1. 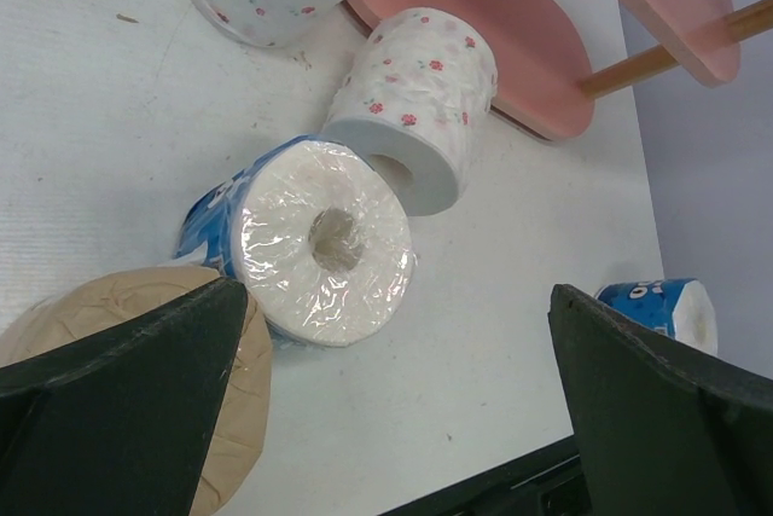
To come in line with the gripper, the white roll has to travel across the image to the right.
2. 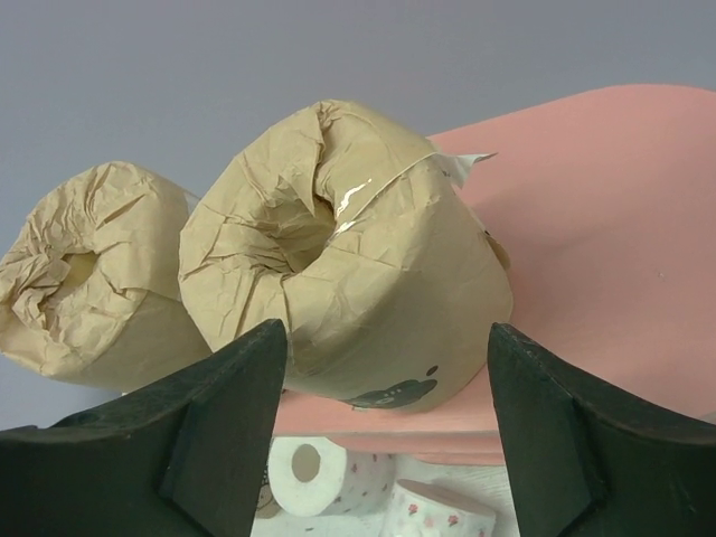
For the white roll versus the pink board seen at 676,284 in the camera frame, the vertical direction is down.
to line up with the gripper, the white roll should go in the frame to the right.
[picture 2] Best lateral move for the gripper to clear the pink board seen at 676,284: left.
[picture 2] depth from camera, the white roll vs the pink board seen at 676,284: farther
